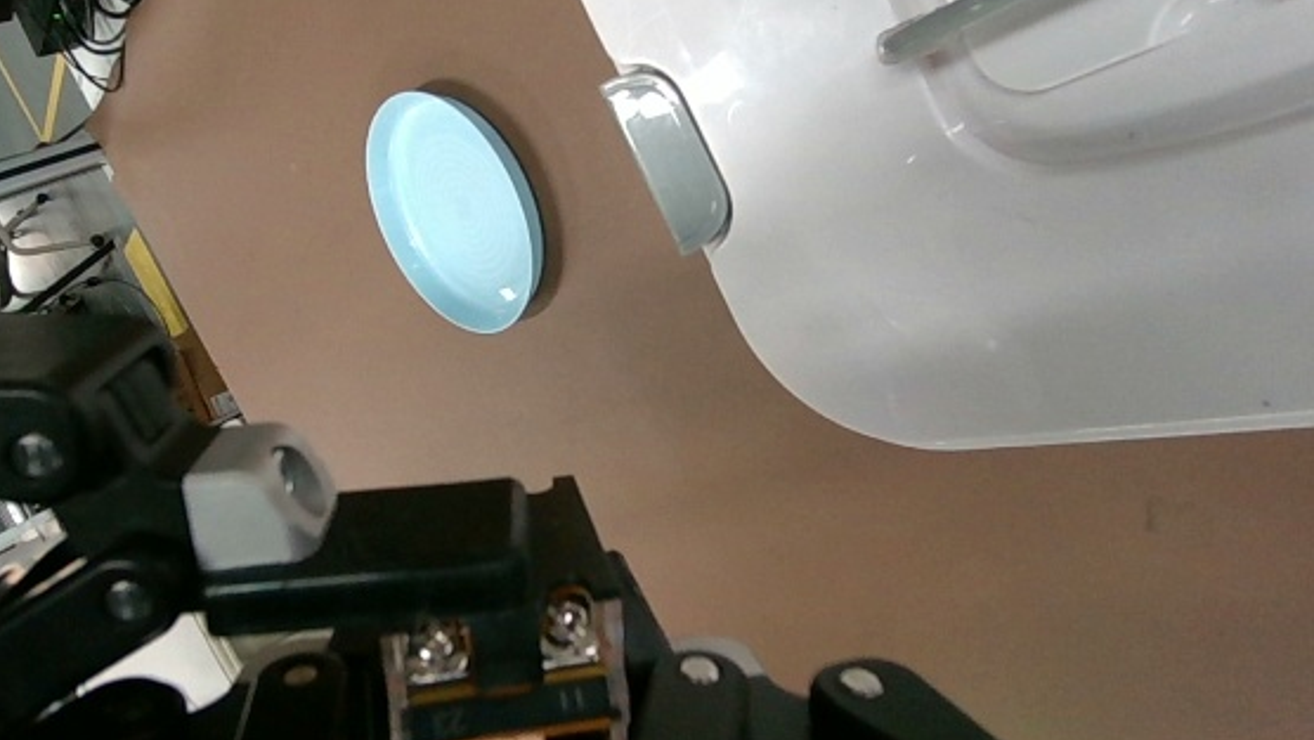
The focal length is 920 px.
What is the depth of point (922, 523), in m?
0.491
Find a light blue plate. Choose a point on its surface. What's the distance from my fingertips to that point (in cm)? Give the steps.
Where the fingertips would meet: at (503, 594), depth ≈ 16.4 cm
Light blue plate: at (450, 192), depth ≈ 67.1 cm
Forward = object depth - fingertip depth = 67.1 - 16.4 = 50.7 cm
Right of the fingertips ≈ -7.2 cm
Down from the fingertips ≈ -11.0 cm
Total distance = √(forward² + right² + down²) = √(50.7² + (-7.2)² + (-11.0)²) = 52.4 cm
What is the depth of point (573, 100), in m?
0.555
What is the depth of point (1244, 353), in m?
0.212
